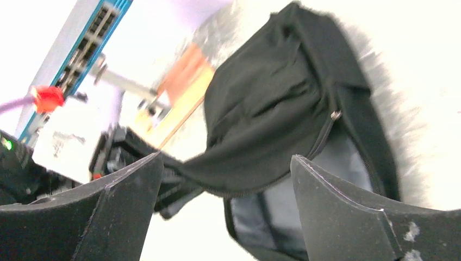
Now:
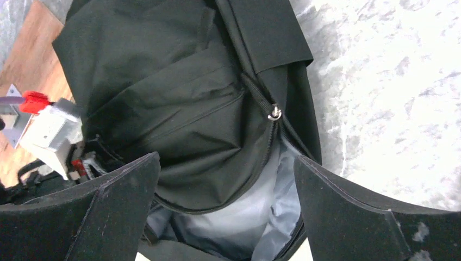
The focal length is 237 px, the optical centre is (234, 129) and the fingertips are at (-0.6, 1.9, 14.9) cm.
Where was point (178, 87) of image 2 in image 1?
[272, 90]
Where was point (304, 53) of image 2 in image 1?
[362, 81]
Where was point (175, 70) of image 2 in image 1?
[272, 80]
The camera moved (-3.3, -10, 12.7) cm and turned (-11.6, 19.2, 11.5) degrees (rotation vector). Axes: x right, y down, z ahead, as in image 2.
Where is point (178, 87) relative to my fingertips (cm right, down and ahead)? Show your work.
In image 1: (272, 90)
Lens distortion: small
Without the rotation = (272, 90) rotated by (11.6, -19.2, -11.5) degrees = (178, 38)
Shift in y = 38 − 87 = -49 px
Pixels from centre = 38 − 129 = -91 px
Depth = (focal length × move down − pixels from centre × move ahead) / shift = (237 × (-10) − (-91) × 12.7) / (-49) = (-2370 − (-1155.7)) / (-49) = -1214.3 / (-49) = 24.8 cm
Right of the camera = (x − centre x) × depth / focal length = (178 − 234) × 24.8 / 237 = -5.9 cm
Down from the camera = (y − centre y) × depth / focal length = (87 − 129) × 24.8 / 237 = -4.4 cm
Offset = (right, down, depth) − fingertips = (-5.9, -4.4, 24.8) − (-0.6, 1.9, 14.9) = (-5.3, -6.3, 9.9) cm
If I closed now, would that point be between the fingertips? no
